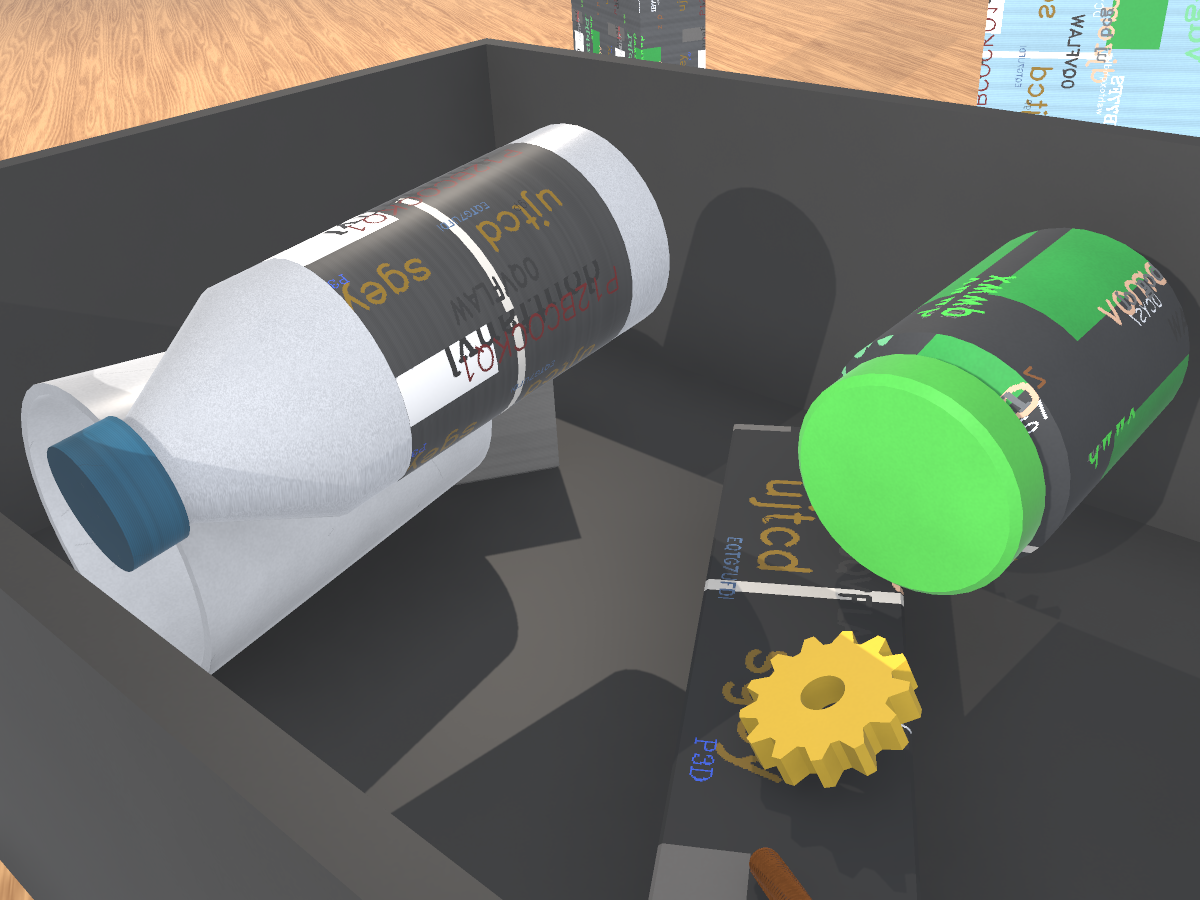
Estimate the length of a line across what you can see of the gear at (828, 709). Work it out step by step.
True size ≈ 3.5 cm
Endpoints: (747, 737), (915, 681)
Size in pixels = √((915 − 747)² + (737 − 681)²) = 177 px
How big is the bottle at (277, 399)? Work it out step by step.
True size ≈ 15.5 cm
Endpoints: (67, 503), (659, 213)
Size in pixels = √((659 − 67)² + (503 − 213)²) = 659 px
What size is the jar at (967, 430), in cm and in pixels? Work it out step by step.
True size ≈ 10.8 cm
Endpoints: (847, 551), (1142, 256)
Size in pixels = √((1142 − 847)² + (551 − 256)²) = 417 px
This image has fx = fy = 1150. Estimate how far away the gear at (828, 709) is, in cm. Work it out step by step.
Distance from the camera = focal length × true size / size in pixels = 1150 × 3.5 / 177 = 22.7 cm
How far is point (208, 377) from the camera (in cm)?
23.6
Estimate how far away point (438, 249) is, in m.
0.260
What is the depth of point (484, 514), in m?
0.381
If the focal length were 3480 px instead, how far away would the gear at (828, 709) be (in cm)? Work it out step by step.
Distance from the camera = focal length × true size / size in pixels = 3480 × 3.5 / 177 = 68.8 cm
